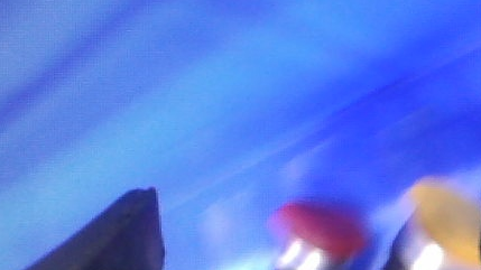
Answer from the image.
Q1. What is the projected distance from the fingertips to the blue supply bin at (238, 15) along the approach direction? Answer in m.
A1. About 0.061 meters.

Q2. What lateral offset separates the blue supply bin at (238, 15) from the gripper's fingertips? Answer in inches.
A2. Estimate: 1.0 inches left.

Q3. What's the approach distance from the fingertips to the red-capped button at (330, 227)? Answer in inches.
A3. 3.1 inches along the approach axis.

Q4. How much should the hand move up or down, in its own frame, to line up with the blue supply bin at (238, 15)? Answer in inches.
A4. Move the gripper 1.2 inches up.

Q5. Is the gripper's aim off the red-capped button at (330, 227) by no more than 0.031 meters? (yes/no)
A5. No.

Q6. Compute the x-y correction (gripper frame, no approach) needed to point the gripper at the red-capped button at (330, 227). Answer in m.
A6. It's 0.004 meters right and 0.058 meters down.

